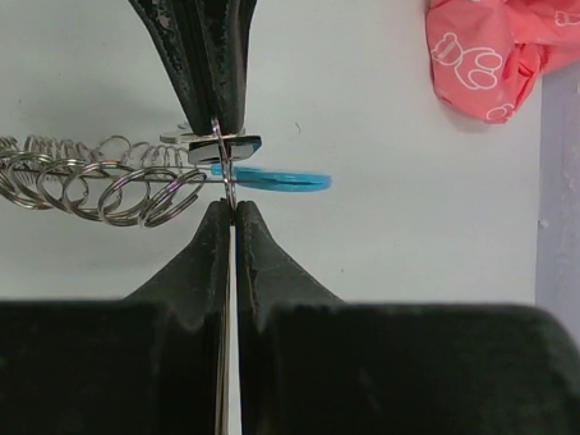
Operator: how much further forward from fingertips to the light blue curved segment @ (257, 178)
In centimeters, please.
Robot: 1.5 cm in the pointing direction.
